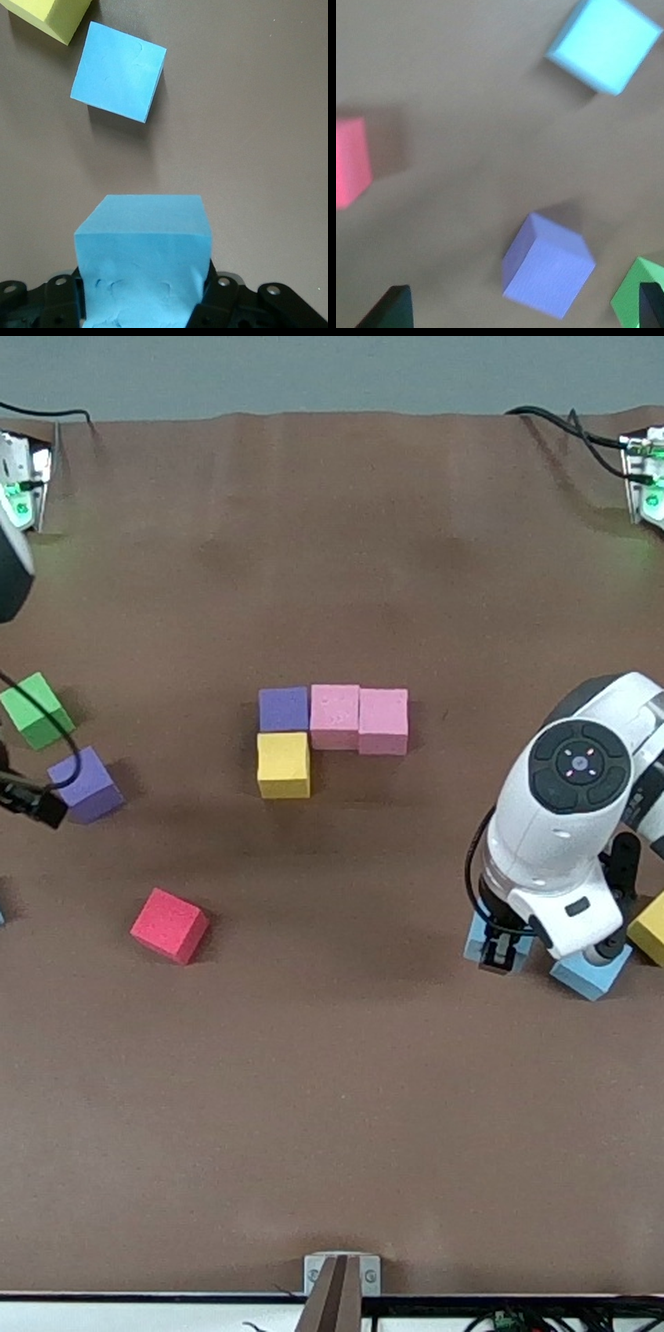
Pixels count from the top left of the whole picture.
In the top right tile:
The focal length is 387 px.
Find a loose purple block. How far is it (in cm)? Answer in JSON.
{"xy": [546, 266], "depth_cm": 33.1}
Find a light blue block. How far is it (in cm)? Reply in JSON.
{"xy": [605, 38], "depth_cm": 29.4}
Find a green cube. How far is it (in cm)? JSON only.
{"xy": [628, 301], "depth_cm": 38.8}
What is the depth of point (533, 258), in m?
0.328
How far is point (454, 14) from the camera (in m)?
0.330
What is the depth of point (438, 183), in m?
0.362
